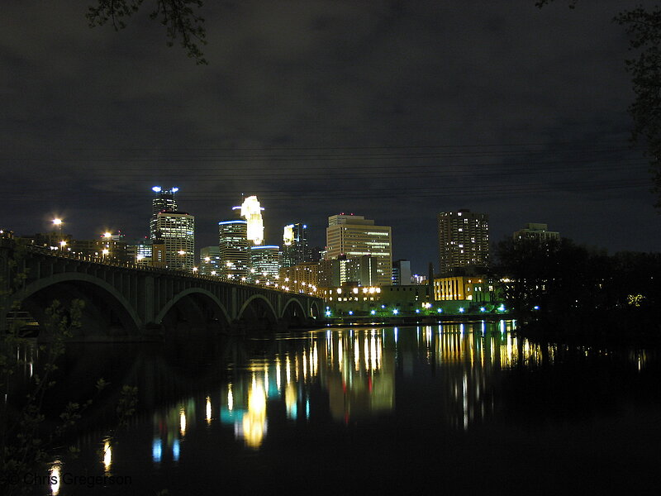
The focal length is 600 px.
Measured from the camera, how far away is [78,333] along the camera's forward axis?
71.4 m

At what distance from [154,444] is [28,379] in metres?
22.6

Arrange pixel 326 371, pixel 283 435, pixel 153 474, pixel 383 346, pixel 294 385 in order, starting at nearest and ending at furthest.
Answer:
pixel 153 474 < pixel 283 435 < pixel 294 385 < pixel 326 371 < pixel 383 346

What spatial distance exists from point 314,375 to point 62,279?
86.0 feet

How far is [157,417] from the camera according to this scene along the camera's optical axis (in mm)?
24109

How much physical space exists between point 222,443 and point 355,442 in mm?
4262

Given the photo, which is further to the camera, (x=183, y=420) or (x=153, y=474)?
(x=183, y=420)

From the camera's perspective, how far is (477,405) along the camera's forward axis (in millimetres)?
25891

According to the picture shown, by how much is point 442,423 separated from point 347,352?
1558 inches

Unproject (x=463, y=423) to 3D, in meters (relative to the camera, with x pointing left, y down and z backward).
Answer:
(-4.94, 6.50, -22.14)

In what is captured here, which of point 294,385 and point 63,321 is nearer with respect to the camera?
point 63,321

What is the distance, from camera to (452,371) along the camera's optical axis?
4019cm

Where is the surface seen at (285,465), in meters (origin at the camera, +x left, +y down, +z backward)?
(1.25, 6.03, -16.56)

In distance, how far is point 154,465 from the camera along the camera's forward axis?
16672 mm

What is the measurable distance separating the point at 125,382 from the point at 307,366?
48.5ft

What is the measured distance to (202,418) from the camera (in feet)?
76.9

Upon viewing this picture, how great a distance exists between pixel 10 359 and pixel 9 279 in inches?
1565

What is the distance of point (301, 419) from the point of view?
76.8 ft

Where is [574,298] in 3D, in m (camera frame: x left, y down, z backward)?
(-29.35, 6.11, -71.88)

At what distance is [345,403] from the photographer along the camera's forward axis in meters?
27.2

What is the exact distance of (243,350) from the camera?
66938 millimetres

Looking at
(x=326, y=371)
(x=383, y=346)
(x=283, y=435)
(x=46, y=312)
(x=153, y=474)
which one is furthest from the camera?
(x=383, y=346)

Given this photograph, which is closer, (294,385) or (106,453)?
(106,453)
